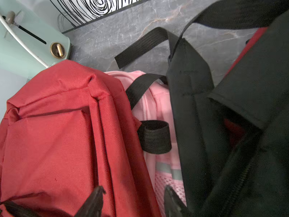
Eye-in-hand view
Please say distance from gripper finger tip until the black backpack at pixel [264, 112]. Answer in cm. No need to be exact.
10
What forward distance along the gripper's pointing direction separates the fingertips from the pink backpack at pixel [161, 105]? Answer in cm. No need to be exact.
8
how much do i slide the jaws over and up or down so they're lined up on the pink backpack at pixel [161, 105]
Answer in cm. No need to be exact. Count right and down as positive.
[3, -2]
